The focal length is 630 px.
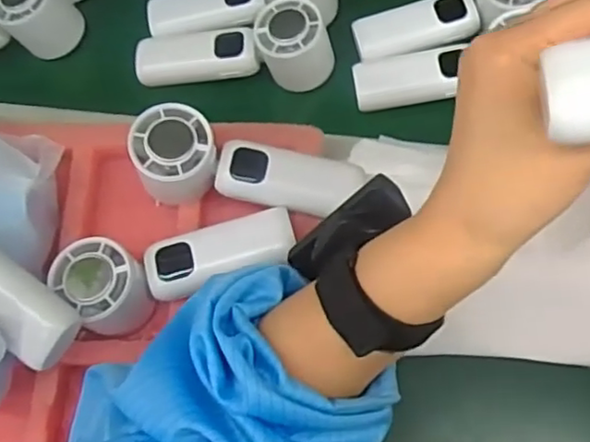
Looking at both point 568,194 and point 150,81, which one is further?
point 150,81

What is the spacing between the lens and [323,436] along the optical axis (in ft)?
1.081

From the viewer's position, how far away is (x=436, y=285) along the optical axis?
0.271 meters

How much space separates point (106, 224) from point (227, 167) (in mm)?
113

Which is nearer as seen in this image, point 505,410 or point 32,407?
point 32,407

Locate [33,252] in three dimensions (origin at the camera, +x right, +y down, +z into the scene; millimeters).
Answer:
(-172, 20, 421)

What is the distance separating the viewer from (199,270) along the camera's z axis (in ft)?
1.352

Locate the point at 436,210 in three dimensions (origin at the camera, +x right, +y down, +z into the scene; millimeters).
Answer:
(61, -4, 271)

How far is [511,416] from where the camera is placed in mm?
502

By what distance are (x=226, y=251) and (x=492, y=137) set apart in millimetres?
253

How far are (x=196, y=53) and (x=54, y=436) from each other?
293 mm

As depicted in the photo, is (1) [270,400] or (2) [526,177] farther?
(1) [270,400]

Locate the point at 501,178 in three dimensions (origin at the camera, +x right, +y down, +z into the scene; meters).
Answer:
(0.082, -0.017, 0.248)

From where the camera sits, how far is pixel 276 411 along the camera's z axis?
11.63 inches

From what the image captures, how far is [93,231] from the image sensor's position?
18.02 inches

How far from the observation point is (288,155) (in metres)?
0.424

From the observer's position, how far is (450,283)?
0.269 metres

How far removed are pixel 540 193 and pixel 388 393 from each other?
6.19 inches

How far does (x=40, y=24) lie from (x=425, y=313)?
0.392 metres

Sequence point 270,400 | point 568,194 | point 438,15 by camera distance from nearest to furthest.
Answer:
point 568,194 → point 270,400 → point 438,15

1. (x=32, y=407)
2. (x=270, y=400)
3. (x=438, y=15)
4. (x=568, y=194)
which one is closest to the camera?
(x=568, y=194)

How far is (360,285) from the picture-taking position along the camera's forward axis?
29.2 centimetres

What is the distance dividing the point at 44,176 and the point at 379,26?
0.911 feet
